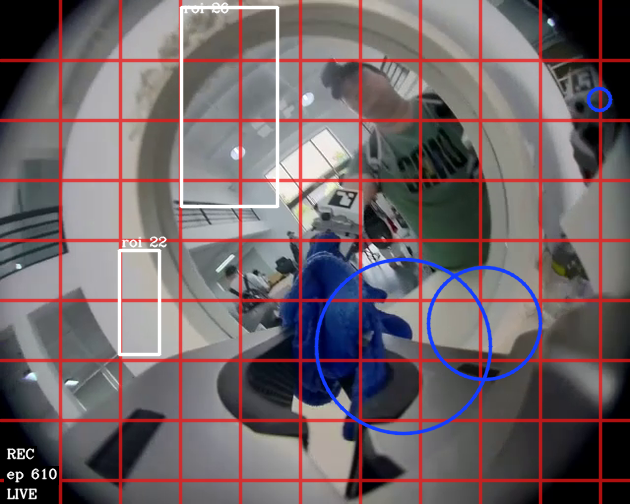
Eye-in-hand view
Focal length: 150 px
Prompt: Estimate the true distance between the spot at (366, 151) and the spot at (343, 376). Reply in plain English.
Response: About 67.9cm.

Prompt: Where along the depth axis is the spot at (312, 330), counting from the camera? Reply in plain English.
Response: Maybe 8.7cm.

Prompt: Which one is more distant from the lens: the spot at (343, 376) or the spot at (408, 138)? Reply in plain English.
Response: It's the spot at (408, 138).

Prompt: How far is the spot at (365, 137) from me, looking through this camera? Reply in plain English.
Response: Estimated at 394.2cm.

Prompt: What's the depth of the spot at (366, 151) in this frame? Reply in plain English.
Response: Approximately 50.9cm.

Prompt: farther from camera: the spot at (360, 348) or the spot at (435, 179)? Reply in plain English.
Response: The spot at (435, 179) is further away.

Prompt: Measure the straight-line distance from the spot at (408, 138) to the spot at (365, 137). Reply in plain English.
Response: I get 508.2cm.

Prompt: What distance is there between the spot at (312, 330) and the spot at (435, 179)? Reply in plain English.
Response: Somewhere around 57.2cm.

